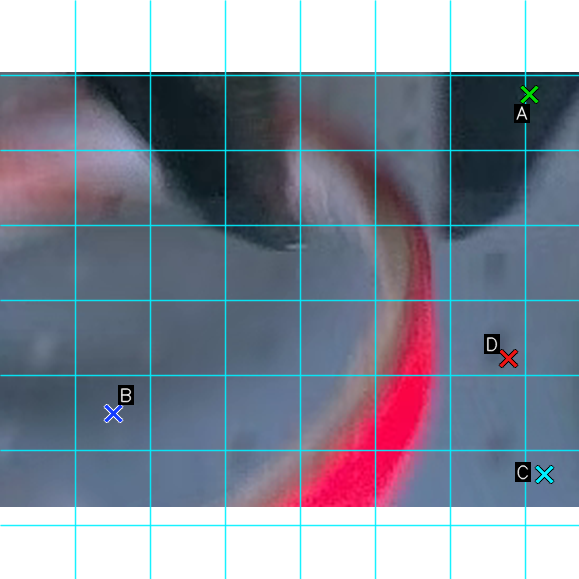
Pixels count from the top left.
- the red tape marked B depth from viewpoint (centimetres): 17.4
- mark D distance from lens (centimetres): 16.7
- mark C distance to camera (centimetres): 14.7
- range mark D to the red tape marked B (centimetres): 8.0
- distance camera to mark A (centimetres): 7.2
